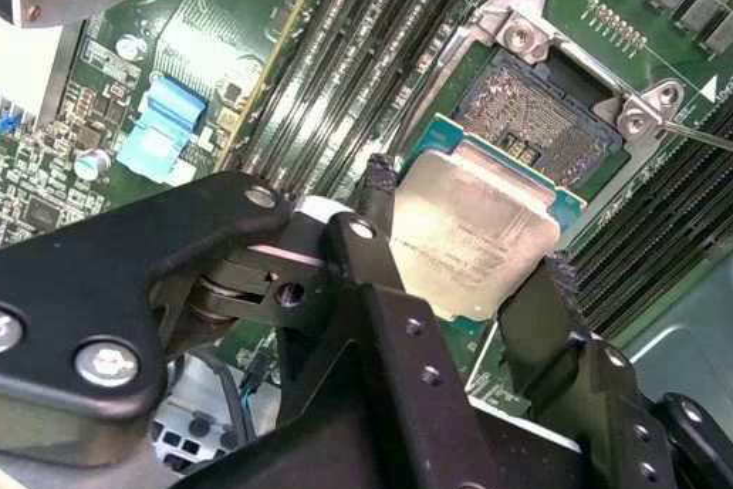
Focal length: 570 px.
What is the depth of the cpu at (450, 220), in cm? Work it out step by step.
Real size ~ 4.2 cm
Edges: (397, 188), (532, 270)
Size in pixels = sqrt((532 - 397)**2 + (270 - 188)**2) = 158 px
Distance = focal length * real size / size in pixels = 570 * 4.2 / 158 = 15.2 cm
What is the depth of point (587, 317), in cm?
22.5
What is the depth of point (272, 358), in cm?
24.7
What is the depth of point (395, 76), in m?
0.175
